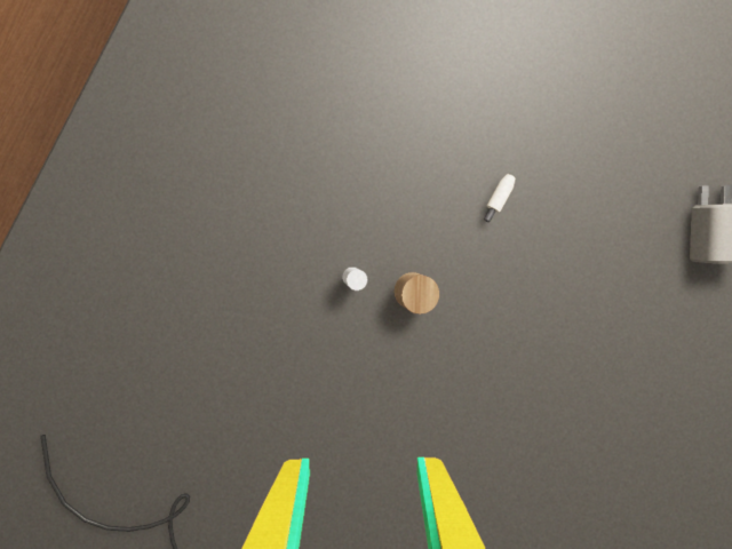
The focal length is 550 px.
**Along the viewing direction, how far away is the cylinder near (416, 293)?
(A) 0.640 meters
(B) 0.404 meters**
(B) 0.404 meters

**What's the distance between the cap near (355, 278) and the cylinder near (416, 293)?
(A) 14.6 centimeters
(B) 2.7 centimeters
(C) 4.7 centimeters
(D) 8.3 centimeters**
(C) 4.7 centimeters

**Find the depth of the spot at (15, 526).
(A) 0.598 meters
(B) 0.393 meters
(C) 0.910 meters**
(B) 0.393 meters

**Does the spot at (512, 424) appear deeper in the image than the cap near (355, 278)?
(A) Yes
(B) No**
(A) Yes

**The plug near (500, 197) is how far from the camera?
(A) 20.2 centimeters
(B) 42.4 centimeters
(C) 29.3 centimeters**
(B) 42.4 centimeters

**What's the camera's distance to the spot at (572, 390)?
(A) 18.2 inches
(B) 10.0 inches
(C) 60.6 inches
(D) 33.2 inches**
(A) 18.2 inches

